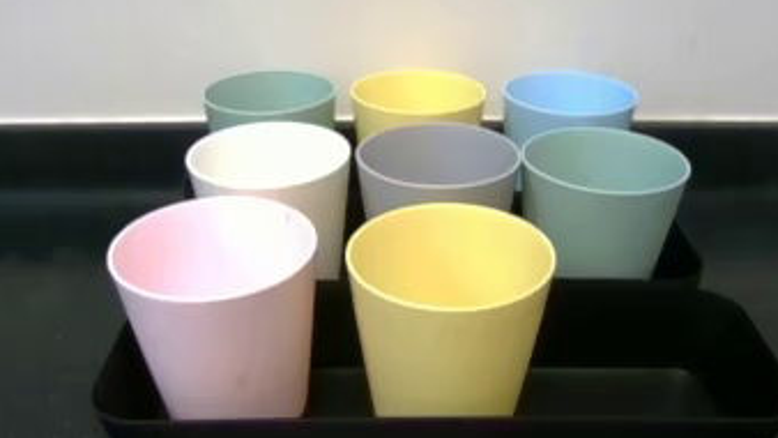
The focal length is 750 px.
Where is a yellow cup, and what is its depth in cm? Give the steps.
Location: (449, 261)
Opposite edges: (448, 203), (453, 413)
Apparent span = sqrt((453 - 448)^2 + (413 - 203)^2) = 210 px
True span: about 8.0 cm
Depth = focal length * true span / apparent span = 750 * 8.0 / 210 = 28.6 cm
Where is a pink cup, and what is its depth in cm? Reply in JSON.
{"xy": [215, 257], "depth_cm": 30.5}
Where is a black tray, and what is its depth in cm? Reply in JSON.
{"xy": [659, 388], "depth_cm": 34.1}
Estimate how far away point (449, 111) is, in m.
0.400
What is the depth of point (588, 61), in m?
0.470
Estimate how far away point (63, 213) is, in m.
0.489
